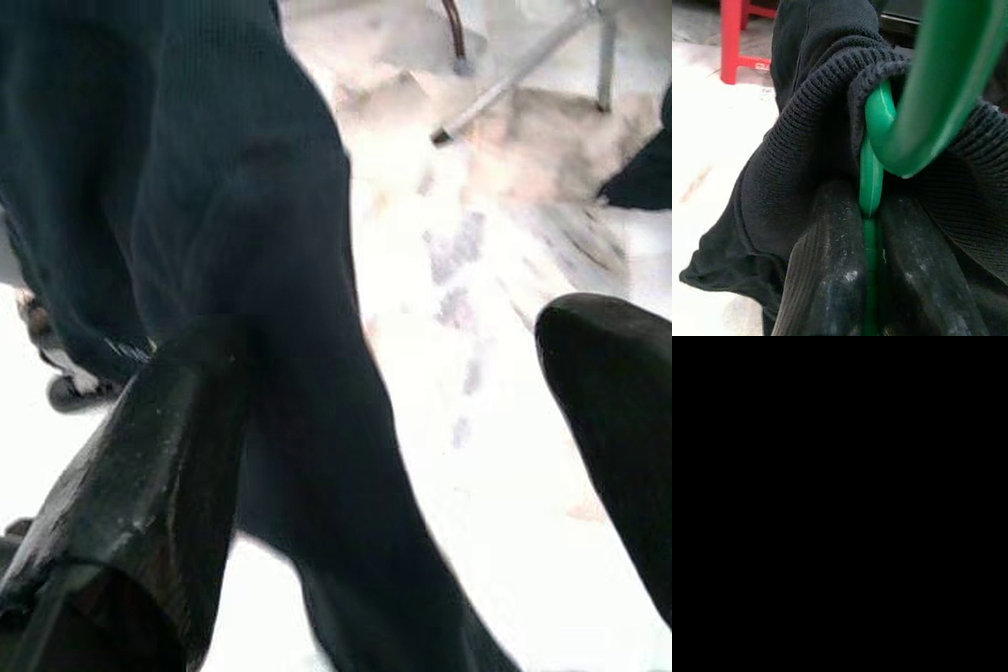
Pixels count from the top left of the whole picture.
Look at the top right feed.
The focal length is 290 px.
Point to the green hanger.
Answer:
(943, 84)

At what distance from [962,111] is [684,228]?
879mm

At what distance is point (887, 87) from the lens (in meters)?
0.06

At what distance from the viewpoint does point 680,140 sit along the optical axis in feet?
2.99

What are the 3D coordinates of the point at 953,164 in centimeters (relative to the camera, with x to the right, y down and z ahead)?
(2.8, -0.1, 6.8)

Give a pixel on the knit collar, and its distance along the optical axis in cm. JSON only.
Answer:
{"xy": [803, 160], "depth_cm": 8.3}

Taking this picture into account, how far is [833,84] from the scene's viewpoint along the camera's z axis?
69mm

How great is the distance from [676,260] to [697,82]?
0.62 metres

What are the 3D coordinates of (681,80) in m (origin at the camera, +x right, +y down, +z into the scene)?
(-0.561, -0.314, 1.016)

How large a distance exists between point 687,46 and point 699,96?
25.3 centimetres

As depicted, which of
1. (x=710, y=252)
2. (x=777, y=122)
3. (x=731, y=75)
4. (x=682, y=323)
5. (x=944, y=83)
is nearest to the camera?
(x=944, y=83)

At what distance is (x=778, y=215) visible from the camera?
102 mm

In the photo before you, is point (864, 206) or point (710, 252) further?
point (710, 252)

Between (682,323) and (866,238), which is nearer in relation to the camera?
(866,238)

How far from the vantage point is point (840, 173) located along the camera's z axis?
0.08m

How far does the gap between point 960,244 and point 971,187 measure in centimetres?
1.9

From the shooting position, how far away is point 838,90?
6.9 centimetres

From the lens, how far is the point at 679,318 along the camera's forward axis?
69.2 cm

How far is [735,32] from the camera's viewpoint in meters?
0.89
